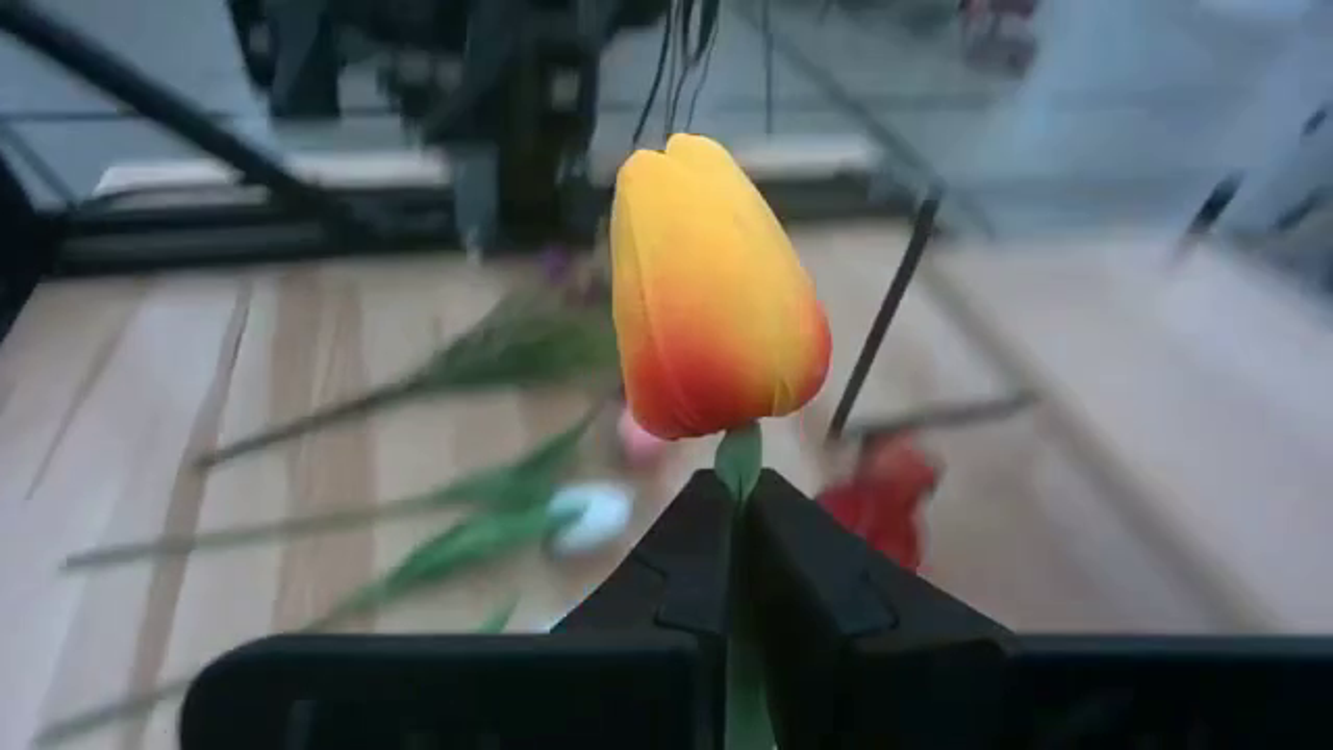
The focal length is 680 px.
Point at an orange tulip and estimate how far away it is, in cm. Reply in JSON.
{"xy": [723, 342], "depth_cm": 9.6}
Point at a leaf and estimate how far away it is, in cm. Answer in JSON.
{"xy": [738, 461], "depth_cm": 10.2}
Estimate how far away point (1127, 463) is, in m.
0.463
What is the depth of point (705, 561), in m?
0.073
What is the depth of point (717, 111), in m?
2.807
